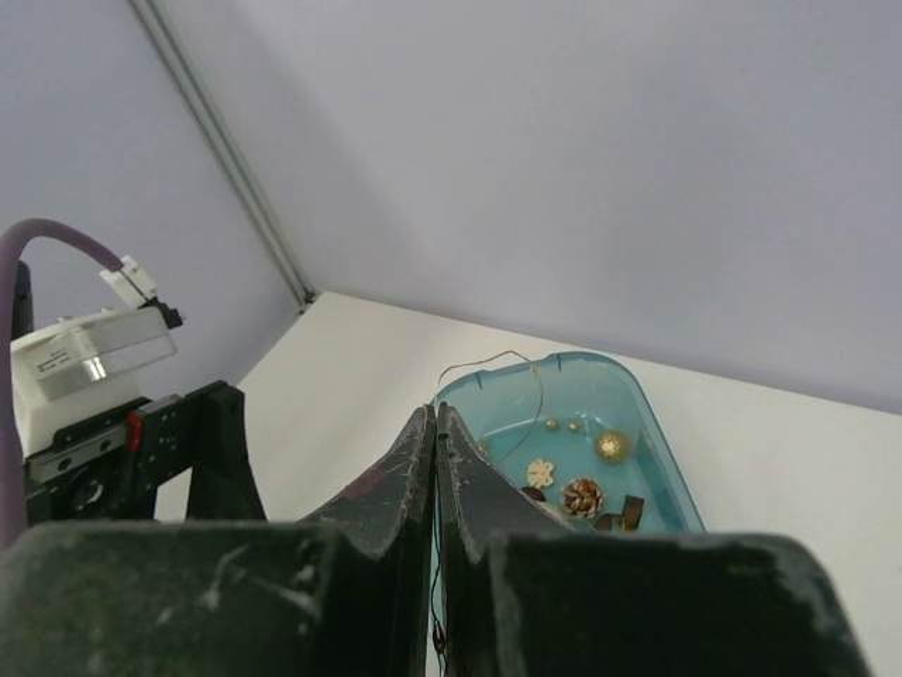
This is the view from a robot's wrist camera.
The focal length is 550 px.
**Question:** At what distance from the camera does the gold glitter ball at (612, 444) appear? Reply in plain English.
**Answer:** 62.2cm.

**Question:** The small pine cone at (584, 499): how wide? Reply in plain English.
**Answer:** Best guess: 4.2cm.

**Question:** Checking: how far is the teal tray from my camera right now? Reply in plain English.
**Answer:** Approximately 66.4cm.

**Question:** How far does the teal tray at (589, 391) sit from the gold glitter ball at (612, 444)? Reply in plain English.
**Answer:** Straight line: 7.2cm.

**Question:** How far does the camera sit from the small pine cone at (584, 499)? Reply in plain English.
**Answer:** The small pine cone at (584, 499) sits about 57.8cm away.

